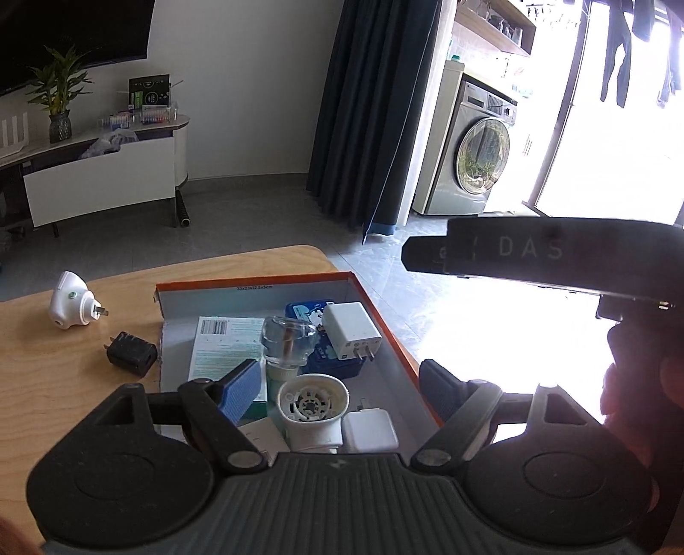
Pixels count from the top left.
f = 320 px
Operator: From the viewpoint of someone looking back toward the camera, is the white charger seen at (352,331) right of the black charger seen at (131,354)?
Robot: no
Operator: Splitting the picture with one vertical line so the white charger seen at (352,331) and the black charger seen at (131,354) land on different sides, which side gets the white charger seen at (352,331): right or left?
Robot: right
